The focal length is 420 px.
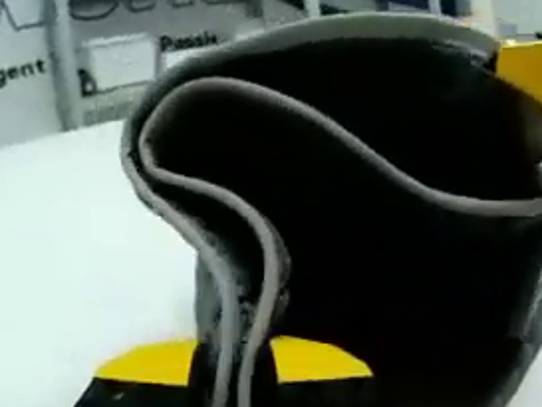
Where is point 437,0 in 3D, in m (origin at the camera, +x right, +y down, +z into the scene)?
(1.472, -1.659, 3.105)

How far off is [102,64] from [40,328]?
6.928 feet

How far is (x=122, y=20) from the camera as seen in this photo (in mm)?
2373

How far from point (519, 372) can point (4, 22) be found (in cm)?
265.1

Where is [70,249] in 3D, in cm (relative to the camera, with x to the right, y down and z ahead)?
(-16.3, 4.1, 31.9)

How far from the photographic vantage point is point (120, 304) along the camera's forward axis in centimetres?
24.5

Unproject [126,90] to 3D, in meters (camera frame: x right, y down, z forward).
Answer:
(-0.774, -0.600, 2.114)

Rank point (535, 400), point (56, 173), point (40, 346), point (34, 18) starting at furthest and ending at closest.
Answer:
point (34, 18), point (56, 173), point (40, 346), point (535, 400)

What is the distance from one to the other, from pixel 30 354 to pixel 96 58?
6.966 feet

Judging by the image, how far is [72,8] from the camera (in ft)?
7.058

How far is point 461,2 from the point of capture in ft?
13.715

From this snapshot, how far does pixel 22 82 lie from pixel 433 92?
2.562 metres

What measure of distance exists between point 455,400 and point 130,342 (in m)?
0.163

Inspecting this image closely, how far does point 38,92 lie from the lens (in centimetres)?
217.7

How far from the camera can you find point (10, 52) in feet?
6.568

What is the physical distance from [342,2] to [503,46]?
3793 millimetres

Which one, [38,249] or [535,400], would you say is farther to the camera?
[38,249]

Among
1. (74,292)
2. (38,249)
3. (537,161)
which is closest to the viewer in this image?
(537,161)

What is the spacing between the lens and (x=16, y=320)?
0.740ft

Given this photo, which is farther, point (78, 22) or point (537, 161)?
point (78, 22)

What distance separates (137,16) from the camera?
243.1 cm

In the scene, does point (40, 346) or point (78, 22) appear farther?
point (78, 22)

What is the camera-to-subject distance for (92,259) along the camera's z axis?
11.84 inches
